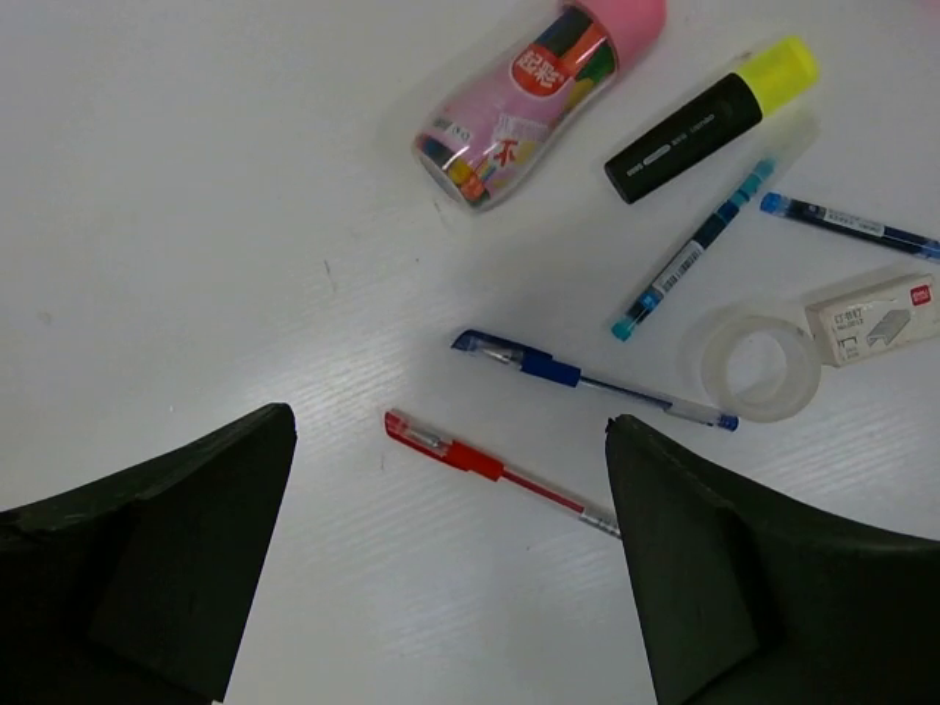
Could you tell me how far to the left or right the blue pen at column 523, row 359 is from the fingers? Estimate: 32 mm to the right.
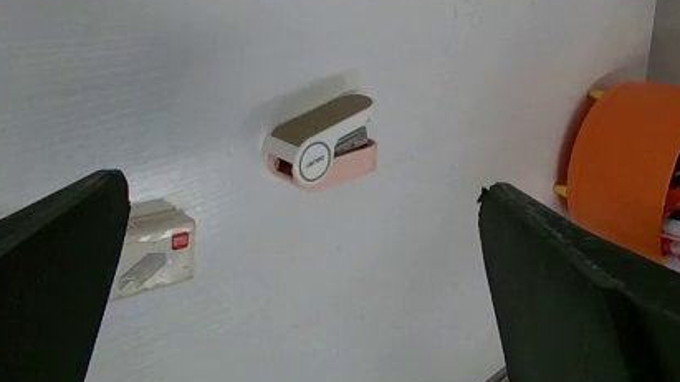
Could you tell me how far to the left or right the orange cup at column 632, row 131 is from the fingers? Estimate: 246 mm to the right.
